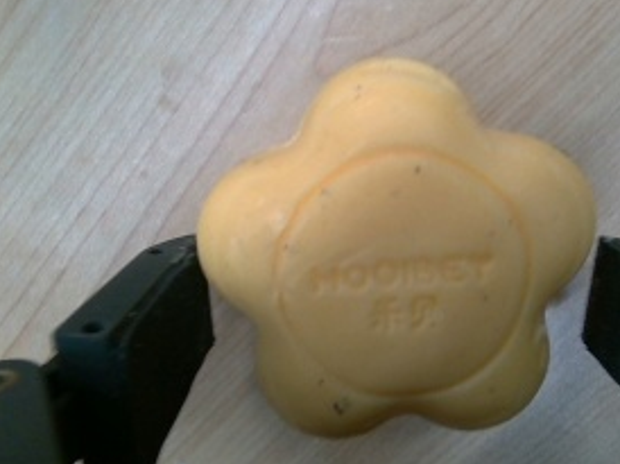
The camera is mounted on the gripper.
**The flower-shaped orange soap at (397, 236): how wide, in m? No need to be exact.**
0.05 meters

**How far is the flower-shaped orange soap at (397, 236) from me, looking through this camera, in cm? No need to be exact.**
6 centimeters

